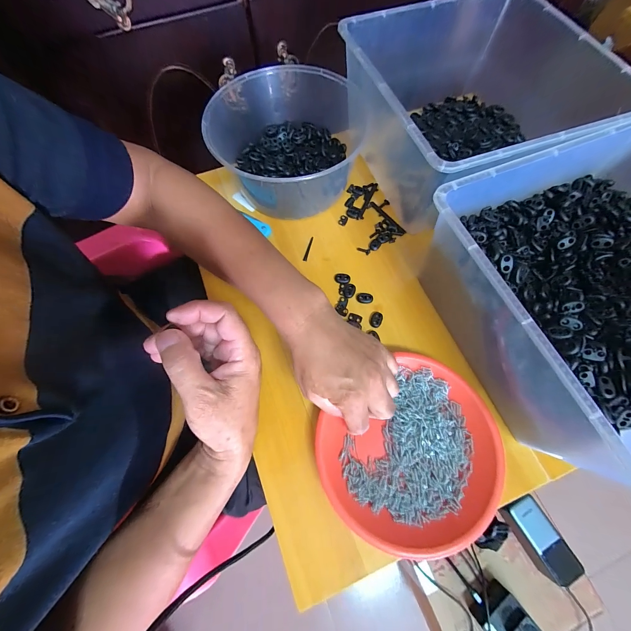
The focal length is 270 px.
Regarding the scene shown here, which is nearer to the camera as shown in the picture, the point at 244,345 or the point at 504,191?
the point at 244,345

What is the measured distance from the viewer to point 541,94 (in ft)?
1.639

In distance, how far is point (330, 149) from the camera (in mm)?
460

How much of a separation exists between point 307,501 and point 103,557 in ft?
0.620

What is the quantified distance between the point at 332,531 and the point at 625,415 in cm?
31.0

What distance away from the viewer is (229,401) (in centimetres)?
21.3

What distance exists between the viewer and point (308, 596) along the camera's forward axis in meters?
0.264

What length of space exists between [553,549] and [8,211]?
83.3 centimetres

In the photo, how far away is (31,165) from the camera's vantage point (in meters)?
0.205

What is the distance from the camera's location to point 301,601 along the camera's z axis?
0.863 ft

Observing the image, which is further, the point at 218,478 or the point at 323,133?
the point at 323,133

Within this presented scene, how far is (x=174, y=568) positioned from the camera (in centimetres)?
22.6

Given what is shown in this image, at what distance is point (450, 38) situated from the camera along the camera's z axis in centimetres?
43.8

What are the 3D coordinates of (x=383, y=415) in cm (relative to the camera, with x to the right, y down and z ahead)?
(6.8, 10.0, 27.1)

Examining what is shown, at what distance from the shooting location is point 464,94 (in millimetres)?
515

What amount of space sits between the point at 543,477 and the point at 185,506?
371mm

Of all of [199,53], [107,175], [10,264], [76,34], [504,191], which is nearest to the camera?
[10,264]

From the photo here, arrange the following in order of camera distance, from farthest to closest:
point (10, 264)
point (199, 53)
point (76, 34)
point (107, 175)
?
point (199, 53)
point (76, 34)
point (107, 175)
point (10, 264)

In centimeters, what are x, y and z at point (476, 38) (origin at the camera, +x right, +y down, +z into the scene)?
(26.4, -45.4, 44.6)

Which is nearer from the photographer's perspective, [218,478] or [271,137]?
[218,478]

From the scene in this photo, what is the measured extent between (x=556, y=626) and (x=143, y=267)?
3.032 ft

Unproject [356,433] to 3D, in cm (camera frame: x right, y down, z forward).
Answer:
(4.0, 11.5, 26.5)

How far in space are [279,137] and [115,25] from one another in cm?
24.8
